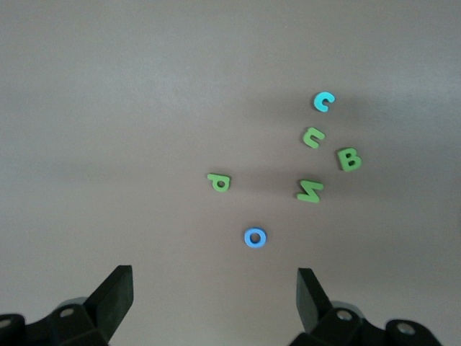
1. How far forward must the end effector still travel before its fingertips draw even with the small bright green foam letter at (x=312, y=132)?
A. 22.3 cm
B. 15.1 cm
A.
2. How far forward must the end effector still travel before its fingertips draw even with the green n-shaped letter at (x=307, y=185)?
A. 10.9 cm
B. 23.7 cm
B.
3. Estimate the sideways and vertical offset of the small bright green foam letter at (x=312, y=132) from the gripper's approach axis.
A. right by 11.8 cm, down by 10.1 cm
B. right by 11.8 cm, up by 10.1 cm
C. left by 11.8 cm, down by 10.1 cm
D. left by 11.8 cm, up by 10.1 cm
B.
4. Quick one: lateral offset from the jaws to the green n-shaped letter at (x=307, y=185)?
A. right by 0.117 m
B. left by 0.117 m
A.
